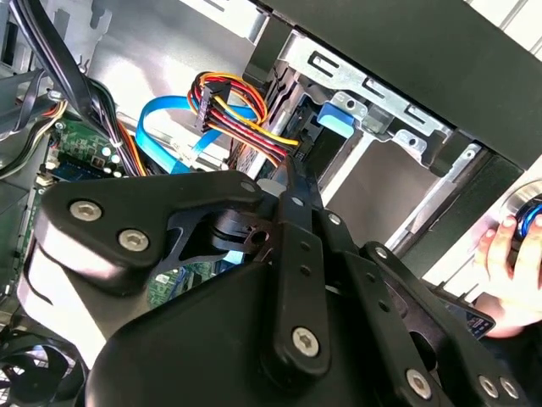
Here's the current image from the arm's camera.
Measured from the camera, the point at (400,337) is 7.9 centimetres away.
A string stretched from the point at (525,222) to the point at (400,337) would measure 35.2 centimetres.
Comparing the point at (47,28) and the point at (277,345), the more distant object is the point at (47,28).
From the point at (367,114) to the point at (225,325) it is 11.5 centimetres.
Between the point at (198,90) and the point at (47,28), the distance is 7.7 centimetres.
Out of the point at (225,325) and the point at (198,90), the one further from the camera is the point at (198,90).
